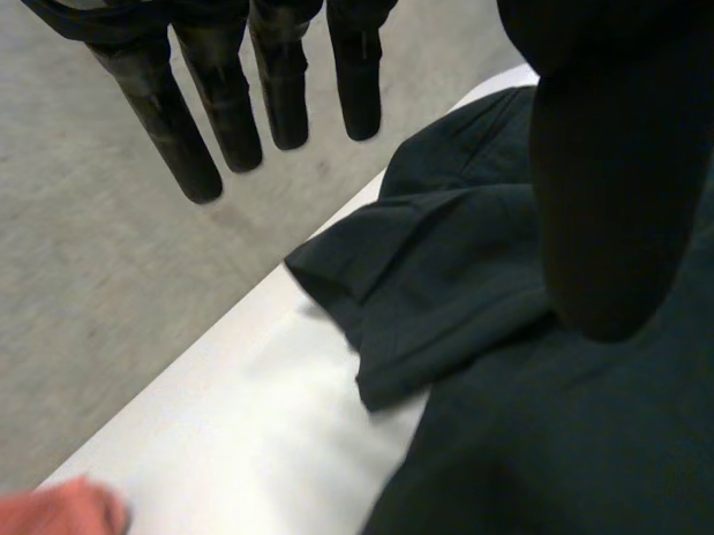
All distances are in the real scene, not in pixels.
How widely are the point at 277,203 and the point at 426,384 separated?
497 mm

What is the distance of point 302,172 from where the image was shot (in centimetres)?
74.3

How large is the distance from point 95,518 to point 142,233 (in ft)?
1.285

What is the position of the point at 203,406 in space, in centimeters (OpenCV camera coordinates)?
(-15.5, 14.0, 45.4)

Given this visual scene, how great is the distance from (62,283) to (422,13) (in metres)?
0.777

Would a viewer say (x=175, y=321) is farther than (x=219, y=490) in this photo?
Yes

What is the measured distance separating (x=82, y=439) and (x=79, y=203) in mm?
302

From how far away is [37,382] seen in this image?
1.807ft

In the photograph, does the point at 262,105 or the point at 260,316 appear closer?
the point at 260,316

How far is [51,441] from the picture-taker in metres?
0.559

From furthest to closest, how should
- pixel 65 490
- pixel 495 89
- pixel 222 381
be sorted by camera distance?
pixel 495 89
pixel 222 381
pixel 65 490

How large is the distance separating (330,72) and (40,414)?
2.140ft

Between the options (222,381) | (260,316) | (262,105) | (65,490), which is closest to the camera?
(65,490)

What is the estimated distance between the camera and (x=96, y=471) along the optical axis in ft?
1.592

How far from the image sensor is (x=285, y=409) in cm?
36.3

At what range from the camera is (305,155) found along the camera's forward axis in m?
0.745

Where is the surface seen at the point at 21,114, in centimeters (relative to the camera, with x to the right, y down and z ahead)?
(-39.6, -18.1, 53.8)

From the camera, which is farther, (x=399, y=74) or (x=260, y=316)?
(x=399, y=74)

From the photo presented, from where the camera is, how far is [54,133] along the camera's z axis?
1.826 ft

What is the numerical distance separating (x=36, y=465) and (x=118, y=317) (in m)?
0.198

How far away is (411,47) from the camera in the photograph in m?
0.864

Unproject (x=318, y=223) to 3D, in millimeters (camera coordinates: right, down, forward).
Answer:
(-63, -74, 759)

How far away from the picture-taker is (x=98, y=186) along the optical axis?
58.3 centimetres
